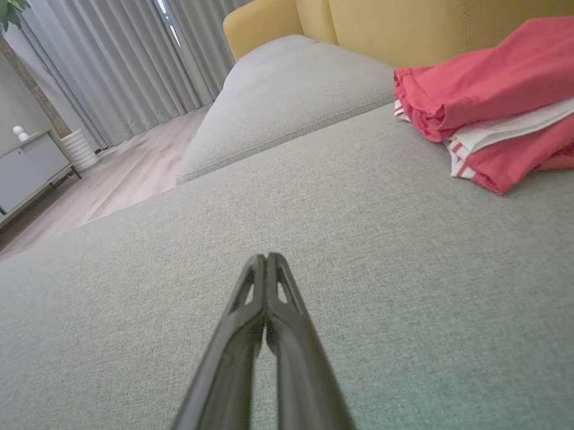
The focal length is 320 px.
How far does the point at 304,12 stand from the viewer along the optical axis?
6.836ft

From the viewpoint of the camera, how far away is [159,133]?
10.456 ft

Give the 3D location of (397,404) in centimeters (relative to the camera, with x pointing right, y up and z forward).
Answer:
(5.1, -8.7, 14.1)

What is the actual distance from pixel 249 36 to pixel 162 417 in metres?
2.865

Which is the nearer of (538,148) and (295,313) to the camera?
(295,313)

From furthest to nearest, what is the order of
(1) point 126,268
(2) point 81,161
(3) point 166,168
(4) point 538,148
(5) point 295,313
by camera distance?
1. (2) point 81,161
2. (3) point 166,168
3. (1) point 126,268
4. (4) point 538,148
5. (5) point 295,313

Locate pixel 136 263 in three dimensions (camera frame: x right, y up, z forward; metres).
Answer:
(-0.147, -0.047, 0.295)

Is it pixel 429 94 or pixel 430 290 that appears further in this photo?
pixel 429 94

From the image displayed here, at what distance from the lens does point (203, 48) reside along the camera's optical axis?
11.014 feet

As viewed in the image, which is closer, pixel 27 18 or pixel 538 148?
pixel 538 148

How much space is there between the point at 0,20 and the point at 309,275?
145.75 inches

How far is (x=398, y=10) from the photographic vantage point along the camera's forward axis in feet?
2.318

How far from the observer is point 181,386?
0.177 metres

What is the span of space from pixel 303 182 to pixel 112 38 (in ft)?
12.818

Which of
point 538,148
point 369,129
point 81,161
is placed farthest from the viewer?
point 81,161

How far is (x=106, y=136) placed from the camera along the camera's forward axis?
145.76 inches

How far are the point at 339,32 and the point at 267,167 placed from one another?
123.9cm

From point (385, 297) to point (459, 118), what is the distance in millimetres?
139

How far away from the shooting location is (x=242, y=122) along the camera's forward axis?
2.332 ft

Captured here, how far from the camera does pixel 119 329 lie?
0.229m

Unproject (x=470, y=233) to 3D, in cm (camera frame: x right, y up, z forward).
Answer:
(11.3, -1.2, 20.2)

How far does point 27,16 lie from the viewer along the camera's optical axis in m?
3.060

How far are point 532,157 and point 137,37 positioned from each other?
155.25 inches
